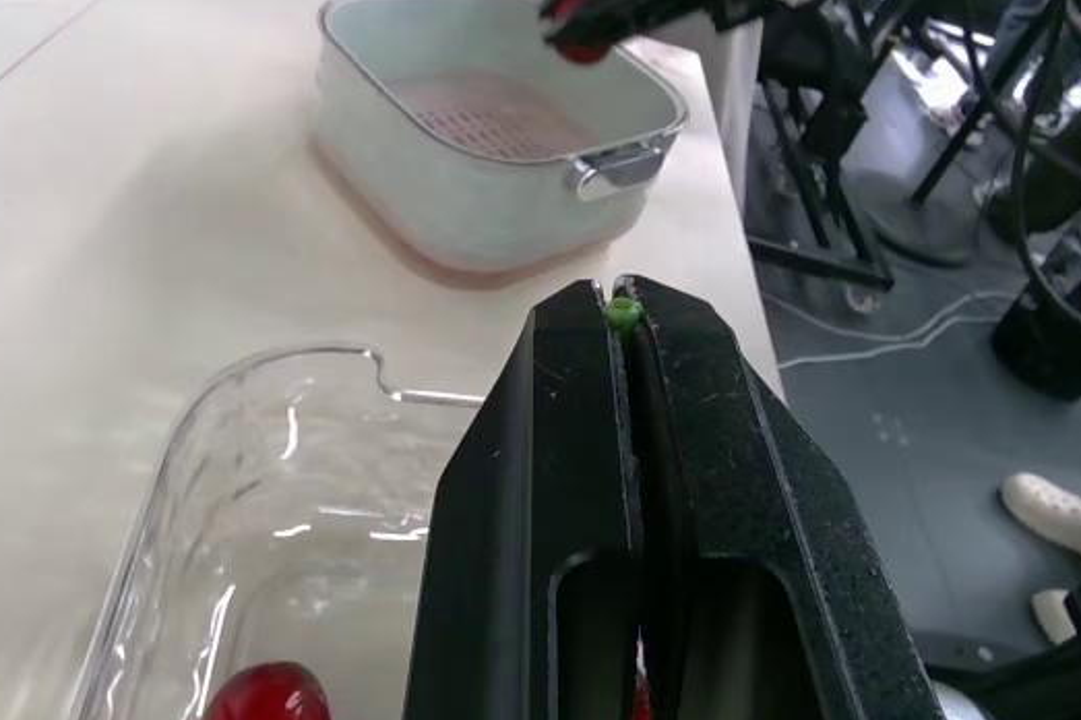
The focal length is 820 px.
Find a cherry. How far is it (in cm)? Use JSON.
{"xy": [269, 700], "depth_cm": 19.3}
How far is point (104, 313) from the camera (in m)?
0.298
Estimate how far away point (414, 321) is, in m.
0.337
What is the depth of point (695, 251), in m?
0.441
